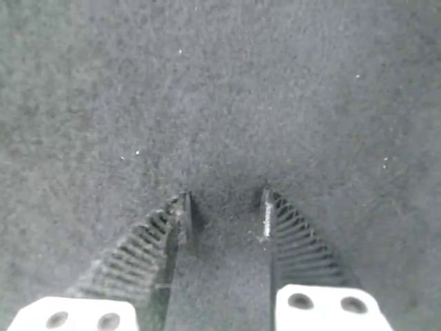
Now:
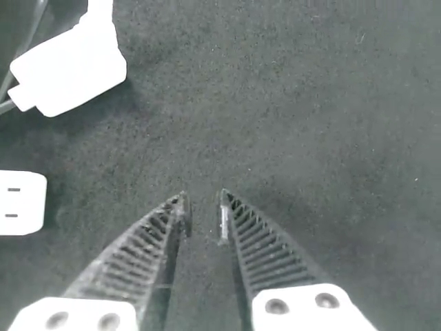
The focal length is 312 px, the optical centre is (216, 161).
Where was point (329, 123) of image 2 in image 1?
out of view
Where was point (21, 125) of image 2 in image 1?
out of view
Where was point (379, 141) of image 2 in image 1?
out of view
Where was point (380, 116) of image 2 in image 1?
out of view
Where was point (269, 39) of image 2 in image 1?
out of view
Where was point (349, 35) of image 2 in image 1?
out of view
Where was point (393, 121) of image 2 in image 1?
out of view
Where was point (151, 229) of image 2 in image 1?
on the gripper
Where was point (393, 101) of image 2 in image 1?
out of view
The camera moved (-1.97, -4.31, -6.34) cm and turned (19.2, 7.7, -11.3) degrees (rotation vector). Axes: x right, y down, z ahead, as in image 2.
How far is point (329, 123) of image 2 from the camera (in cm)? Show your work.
In image 1: out of view, so can't triangulate
Depth ~ 19.7 cm
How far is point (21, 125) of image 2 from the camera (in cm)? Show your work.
In image 1: out of view, so can't triangulate
Depth ~ 16.7 cm
